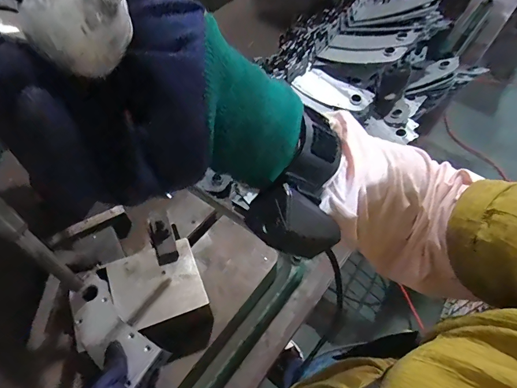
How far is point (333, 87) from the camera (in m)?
0.768
